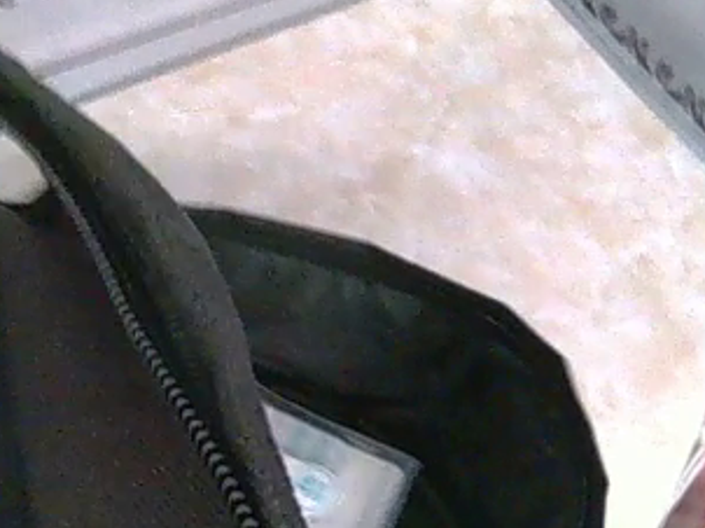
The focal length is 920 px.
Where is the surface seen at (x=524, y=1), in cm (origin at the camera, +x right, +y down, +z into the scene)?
(11.1, -17.0, 62.3)

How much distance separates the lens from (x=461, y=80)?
57.1 centimetres

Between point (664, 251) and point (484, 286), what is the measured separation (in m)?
0.118

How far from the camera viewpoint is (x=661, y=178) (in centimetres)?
56.9

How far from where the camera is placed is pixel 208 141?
0.502m

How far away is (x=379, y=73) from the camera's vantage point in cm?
55.8

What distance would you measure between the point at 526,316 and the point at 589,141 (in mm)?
137

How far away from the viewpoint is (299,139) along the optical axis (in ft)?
1.700

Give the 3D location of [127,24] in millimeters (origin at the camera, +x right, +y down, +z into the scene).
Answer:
(-130, -137, 532)

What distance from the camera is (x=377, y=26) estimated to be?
577mm

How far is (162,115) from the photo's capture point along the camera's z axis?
503mm

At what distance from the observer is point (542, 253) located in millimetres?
517

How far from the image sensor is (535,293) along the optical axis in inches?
19.77

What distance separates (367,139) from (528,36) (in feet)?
0.486

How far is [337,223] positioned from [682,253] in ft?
0.668

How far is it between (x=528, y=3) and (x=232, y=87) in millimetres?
218

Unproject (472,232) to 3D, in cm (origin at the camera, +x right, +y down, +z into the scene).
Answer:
(6.5, -1.7, 51.3)
